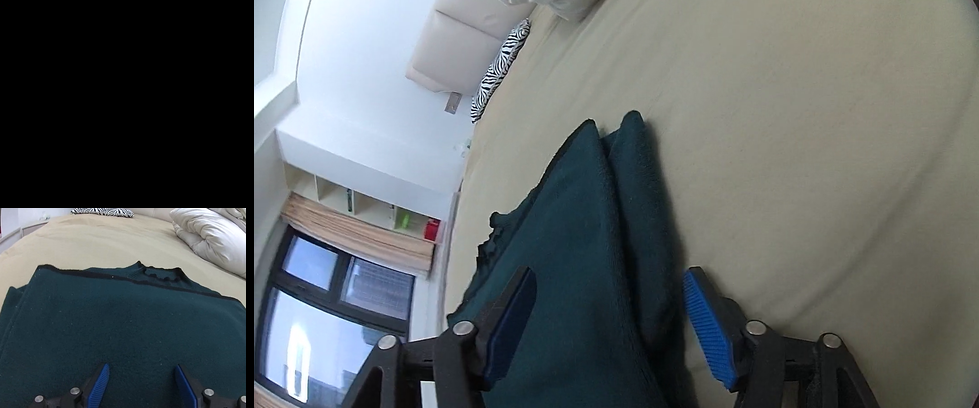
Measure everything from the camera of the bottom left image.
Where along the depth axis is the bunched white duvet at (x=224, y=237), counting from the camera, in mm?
Approximately 356 millimetres.
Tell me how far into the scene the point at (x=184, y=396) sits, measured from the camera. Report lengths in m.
Approximately 0.07 metres.
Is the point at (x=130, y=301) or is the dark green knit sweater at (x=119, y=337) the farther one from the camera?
The point at (x=130, y=301).
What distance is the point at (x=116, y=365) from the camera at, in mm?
Approximately 106 millimetres.
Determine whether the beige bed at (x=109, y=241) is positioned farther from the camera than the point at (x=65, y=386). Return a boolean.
True
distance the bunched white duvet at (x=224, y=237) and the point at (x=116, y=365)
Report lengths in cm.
Approximately 57 centimetres.
